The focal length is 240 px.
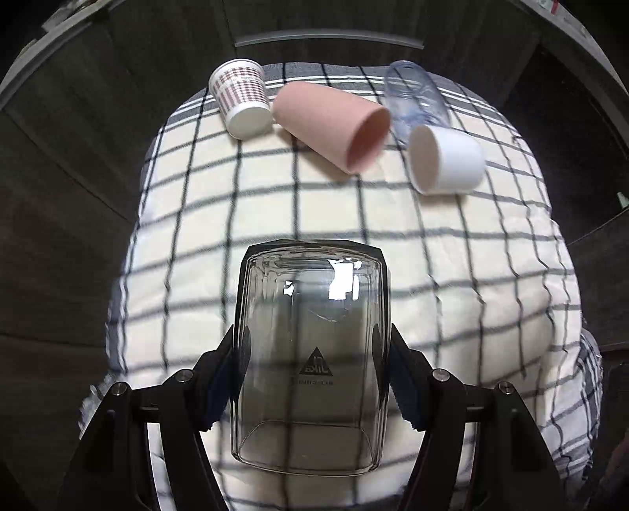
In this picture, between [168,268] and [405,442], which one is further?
[168,268]

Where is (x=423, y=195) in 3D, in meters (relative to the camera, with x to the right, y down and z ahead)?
(0.115, -0.073, 0.221)

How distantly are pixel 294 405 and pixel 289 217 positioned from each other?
0.167 metres

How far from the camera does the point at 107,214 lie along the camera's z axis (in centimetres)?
51.5

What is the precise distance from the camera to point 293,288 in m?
0.092

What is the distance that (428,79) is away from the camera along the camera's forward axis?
286 millimetres

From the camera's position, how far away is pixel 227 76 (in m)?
0.200

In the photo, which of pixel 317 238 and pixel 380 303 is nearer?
pixel 380 303

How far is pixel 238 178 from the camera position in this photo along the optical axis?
0.230 meters

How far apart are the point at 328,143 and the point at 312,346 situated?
0.559ft

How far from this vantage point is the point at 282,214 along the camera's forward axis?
217mm

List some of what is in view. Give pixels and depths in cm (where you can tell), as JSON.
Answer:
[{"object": "pink cup", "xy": [334, 126], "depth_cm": 17.5}, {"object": "checked cloth", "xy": [275, 204], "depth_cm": 22.0}, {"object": "clear glass cup", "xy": [311, 354]}, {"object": "white cup", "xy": [444, 161], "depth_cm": 16.4}, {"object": "clear plastic bottle", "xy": [417, 98]}, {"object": "houndstooth paper cup", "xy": [242, 98], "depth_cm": 19.8}]

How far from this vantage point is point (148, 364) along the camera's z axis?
177 millimetres

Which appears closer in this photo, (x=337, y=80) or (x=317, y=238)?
(x=317, y=238)

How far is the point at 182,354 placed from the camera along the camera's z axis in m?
0.181

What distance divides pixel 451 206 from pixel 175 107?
3.193ft

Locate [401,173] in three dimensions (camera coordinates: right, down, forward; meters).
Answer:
(0.095, -0.099, 0.229)

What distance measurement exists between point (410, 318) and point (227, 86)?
30.2cm
